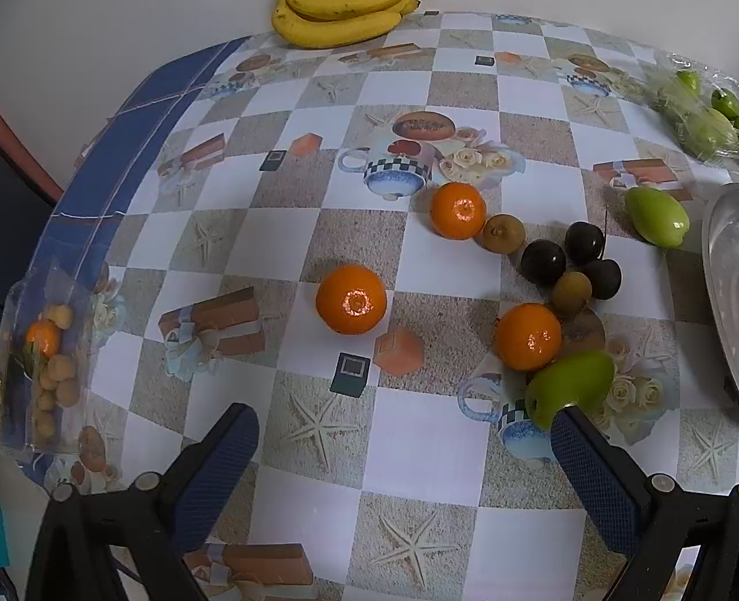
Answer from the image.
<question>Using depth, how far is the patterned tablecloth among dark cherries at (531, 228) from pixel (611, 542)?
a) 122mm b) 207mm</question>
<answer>b)</answer>
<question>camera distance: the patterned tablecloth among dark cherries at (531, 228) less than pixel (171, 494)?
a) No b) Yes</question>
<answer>a)</answer>
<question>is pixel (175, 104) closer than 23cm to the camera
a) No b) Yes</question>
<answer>a)</answer>
